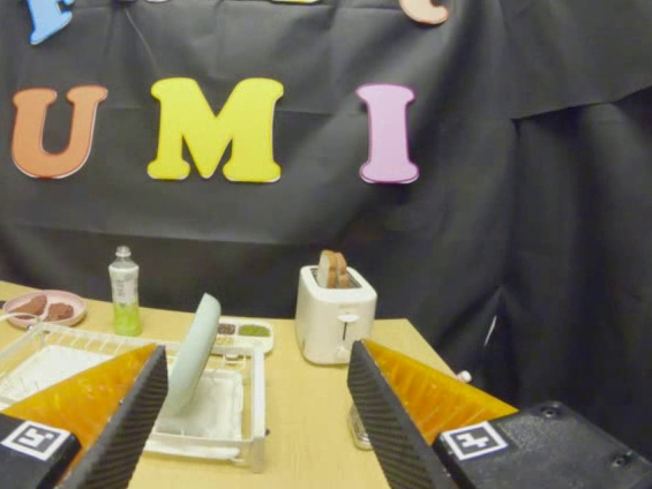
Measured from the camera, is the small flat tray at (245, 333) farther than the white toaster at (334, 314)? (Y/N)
Y
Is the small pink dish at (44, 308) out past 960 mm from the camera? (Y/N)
N
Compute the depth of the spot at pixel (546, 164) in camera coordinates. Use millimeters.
876 mm
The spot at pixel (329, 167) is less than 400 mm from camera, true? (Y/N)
N
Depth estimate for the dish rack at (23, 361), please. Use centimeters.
44 cm
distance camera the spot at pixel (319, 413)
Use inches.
20 in
